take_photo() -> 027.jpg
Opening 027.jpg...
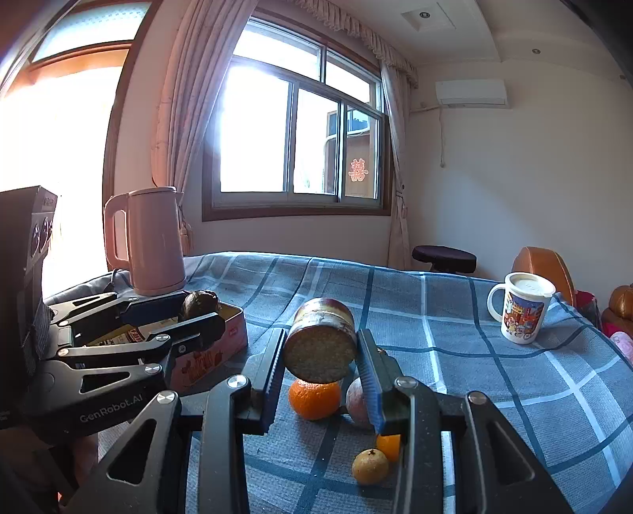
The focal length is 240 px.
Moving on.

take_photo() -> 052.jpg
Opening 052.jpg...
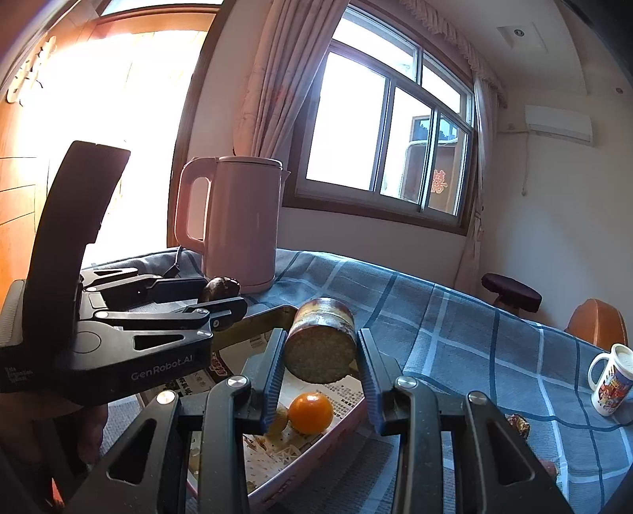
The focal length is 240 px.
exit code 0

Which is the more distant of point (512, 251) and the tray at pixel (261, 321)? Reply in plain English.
Point (512, 251) is further away.
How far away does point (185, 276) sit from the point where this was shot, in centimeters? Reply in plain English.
It's about 41 centimeters away.
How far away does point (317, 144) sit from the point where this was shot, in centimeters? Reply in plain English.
Approximately 121 centimeters.
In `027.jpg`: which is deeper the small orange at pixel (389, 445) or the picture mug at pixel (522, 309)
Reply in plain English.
Probably the picture mug.
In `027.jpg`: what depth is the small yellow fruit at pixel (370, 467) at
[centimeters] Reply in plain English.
12 centimeters from the camera.
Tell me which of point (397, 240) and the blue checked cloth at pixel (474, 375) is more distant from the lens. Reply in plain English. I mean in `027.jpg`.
Point (397, 240) sits farther back.
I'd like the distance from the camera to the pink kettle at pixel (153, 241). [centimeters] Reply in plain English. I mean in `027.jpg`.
The camera is 42 centimeters from the pink kettle at pixel (153, 241).
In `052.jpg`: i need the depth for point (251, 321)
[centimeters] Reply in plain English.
Depth: 25 centimeters.
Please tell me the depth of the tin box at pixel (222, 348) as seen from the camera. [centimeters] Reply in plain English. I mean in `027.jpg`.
The depth is 26 centimeters.
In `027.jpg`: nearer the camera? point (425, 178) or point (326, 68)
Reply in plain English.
Point (326, 68).
